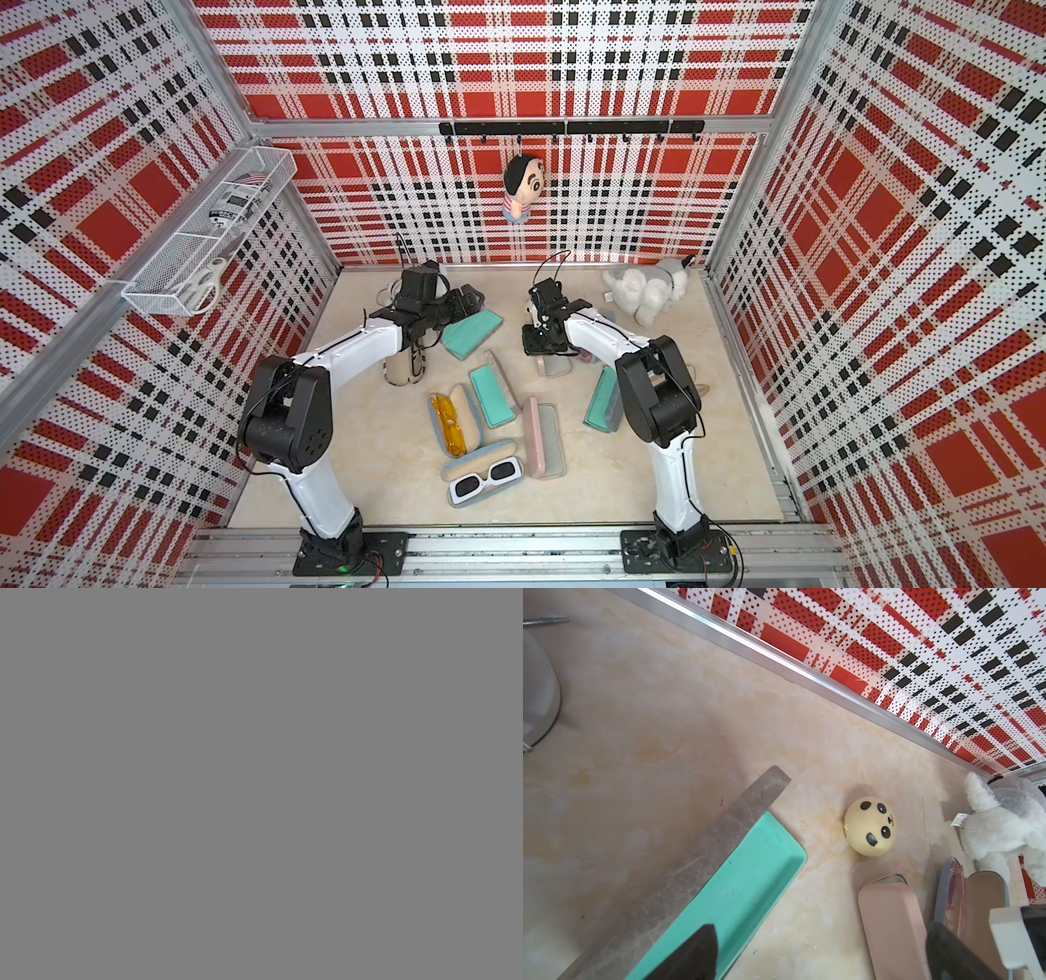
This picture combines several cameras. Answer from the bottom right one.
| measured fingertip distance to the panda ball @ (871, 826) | 18.6 centimeters |
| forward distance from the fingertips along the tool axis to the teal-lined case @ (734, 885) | 9.3 centimeters |
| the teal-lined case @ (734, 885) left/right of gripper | left |
